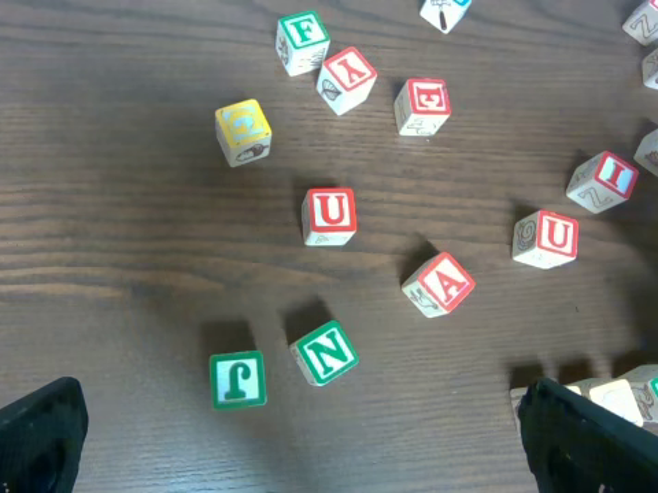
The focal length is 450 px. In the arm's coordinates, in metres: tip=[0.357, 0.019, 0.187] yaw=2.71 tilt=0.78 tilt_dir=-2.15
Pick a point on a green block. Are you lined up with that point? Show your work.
Green block: at (236, 367)
Spot straight below the gripper: (253, 397)
Error right in the image ≈ -0.010 m
Error up in the image ≈ 0.016 m
Image right, in the arm's axes = (cos(yaw), sin(yaw)) = (cos(2.71), sin(2.71)) = (-0.908, 0.418)
Image up, in the arm's axes = (-sin(yaw), cos(yaw)) = (-0.418, -0.908)
Move = error right · image right + error up · image up = -0.010 · (-0.908, 0.418) + 0.016 · (-0.418, -0.908) = (0.002, -0.019) m
Target = tip + move = (0.357, 0.019) + (0.002, -0.019) = (0.359, 0.000) m
Length of the move = √(0.002² + (-0.019)²) = 0.019 m
Lined up (within 0.02 m)? 0.019 < 0.02, so yes
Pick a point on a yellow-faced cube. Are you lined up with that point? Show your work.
Yellow-faced cube: at (243, 125)
Spot straight below the gripper: (253, 397)
Error right in the image ≈ -0.013 m
Error up in the image ≈ 0.171 m
Image right, in the arm's axes = (cos(yaw), sin(yaw)) = (cos(2.71), sin(2.71)) = (-0.908, 0.418)
Image up, in the arm's axes = (-sin(yaw), cos(yaw)) = (-0.418, -0.908)
Move = error right · image right + error up · image up = -0.013 · (-0.908, 0.418) + 0.171 · (-0.418, -0.908) = (-0.060, -0.161) m
Target = tip + move = (0.357, 0.019) + (-0.060, -0.161) = (0.297, -0.142) m
Length of the move = √((-0.060)² + (-0.161)²) = 0.172 m
Lined up (within 0.02 m)? 0.172 ≥ 0.02, so no
